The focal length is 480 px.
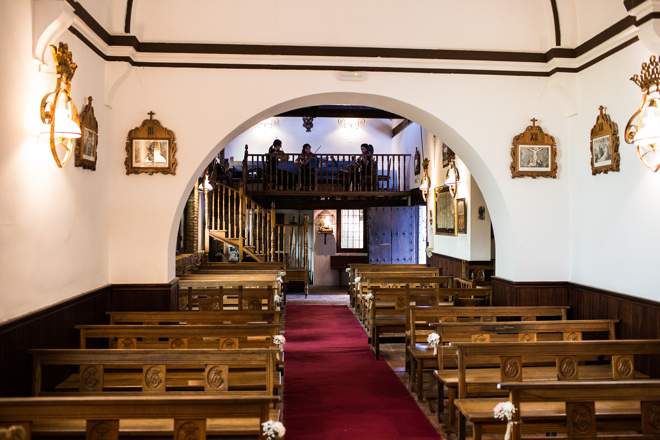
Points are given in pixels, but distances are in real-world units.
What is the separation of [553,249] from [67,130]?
16.5 ft

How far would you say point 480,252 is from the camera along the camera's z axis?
887 cm

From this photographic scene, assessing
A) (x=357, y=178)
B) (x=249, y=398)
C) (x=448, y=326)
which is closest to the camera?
(x=249, y=398)

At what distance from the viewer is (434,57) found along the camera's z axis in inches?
215

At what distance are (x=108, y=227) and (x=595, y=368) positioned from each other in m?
4.96

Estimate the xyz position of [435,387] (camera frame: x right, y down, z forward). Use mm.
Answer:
(1105, 1756, 5082)

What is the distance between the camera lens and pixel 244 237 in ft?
38.6

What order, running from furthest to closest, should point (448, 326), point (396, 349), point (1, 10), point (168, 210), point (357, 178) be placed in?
point (357, 178) → point (396, 349) → point (168, 210) → point (448, 326) → point (1, 10)

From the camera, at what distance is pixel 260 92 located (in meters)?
5.37

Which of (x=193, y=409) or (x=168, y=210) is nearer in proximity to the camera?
(x=193, y=409)

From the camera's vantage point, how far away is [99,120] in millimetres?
4805

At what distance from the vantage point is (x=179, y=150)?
5.25 metres

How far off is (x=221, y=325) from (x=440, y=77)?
365cm

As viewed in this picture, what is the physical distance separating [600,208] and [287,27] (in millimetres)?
3879

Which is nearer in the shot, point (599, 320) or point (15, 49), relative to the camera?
point (15, 49)

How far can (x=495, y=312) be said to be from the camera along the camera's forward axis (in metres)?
4.87

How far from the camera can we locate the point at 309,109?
48.3ft

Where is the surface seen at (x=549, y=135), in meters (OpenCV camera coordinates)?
(2.52, -0.97, 5.56)

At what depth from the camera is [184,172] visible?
5242 millimetres

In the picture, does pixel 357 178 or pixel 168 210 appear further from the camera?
pixel 357 178

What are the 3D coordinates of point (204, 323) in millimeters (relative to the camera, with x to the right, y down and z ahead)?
(-1191, 982, 4578)

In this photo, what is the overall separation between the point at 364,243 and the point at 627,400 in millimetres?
12790

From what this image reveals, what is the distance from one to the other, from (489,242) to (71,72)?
23.9ft
